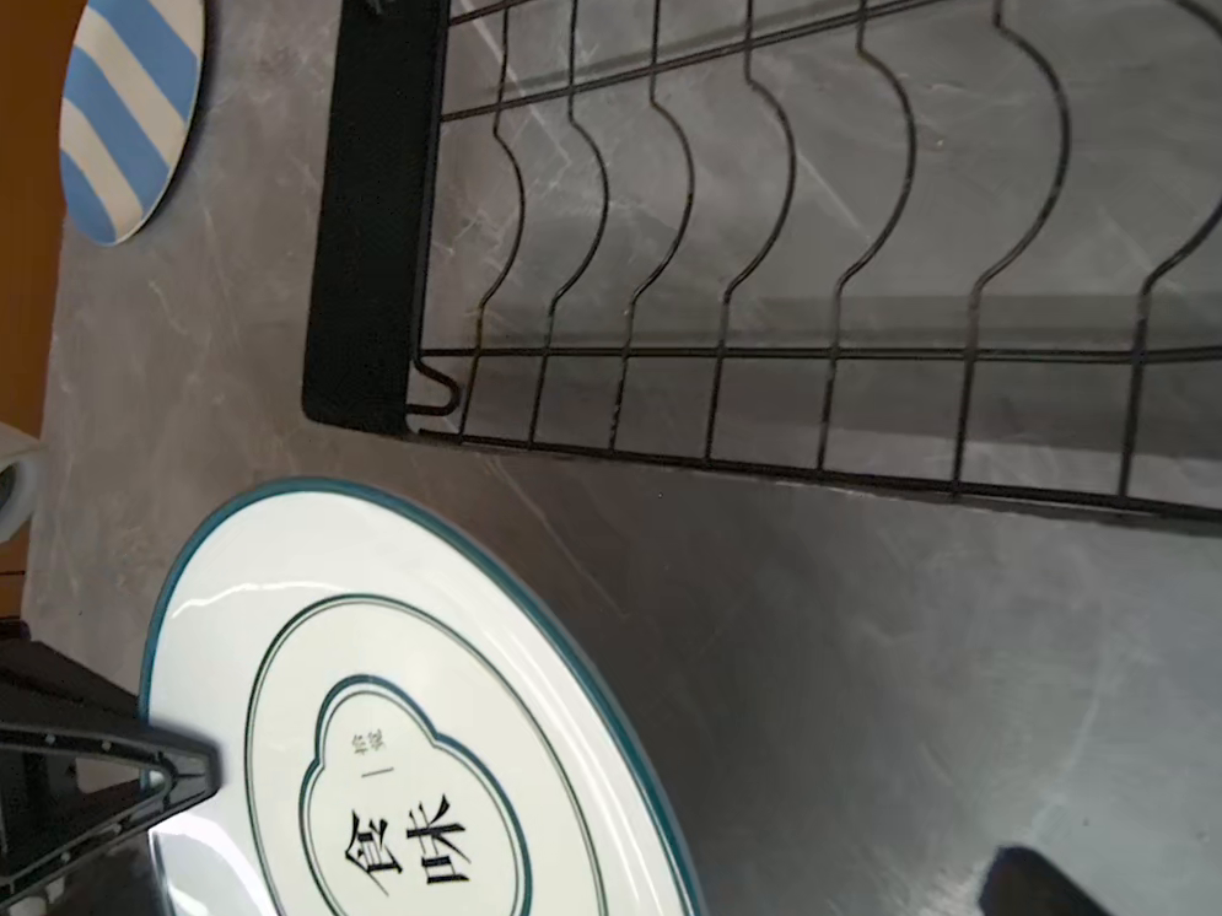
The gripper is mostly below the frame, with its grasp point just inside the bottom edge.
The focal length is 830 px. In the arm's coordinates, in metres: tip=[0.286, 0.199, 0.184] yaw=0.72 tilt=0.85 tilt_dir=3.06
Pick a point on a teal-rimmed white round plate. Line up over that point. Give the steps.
Teal-rimmed white round plate: at (431, 894)
Going straight down, the gripper lands at: (963, 681)
Gap right in the picture ~ -0.109 m
Gap up in the picture ~ -0.052 m
Picture right, in the arm's axes = (cos(yaw), sin(yaw)) = (cos(0.72), sin(0.72)) = (0.752, 0.659)
Picture up, in the arm's axes = (-sin(yaw), cos(yaw)) = (-0.659, 0.752)
Move = gap right * picture right + gap up * picture up = -0.109 * (0.752, 0.659) + (-0.052) * (-0.659, 0.752) = (-0.048, -0.111) m
Goal = tip + move = (0.286, 0.199) + (-0.048, -0.111) = (0.238, 0.088) m
Length of the move = sqrt((-0.048)**2 + (-0.111)**2) = 0.121 m
Lined up to begin with (within 0.02 m)? 0.121 >= 0.02, so no
